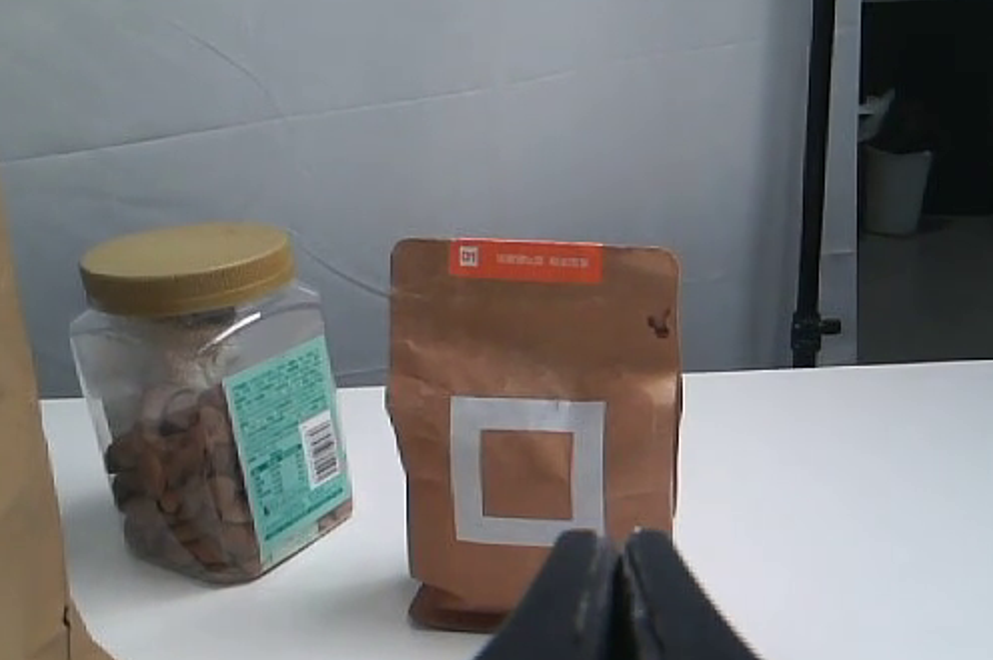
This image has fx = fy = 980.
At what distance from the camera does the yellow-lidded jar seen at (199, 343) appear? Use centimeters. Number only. 47.1
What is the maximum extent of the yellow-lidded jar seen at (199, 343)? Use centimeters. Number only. 18.6
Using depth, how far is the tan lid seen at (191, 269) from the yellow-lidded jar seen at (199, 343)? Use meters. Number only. 0.035
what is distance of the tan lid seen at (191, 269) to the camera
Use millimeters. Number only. 463
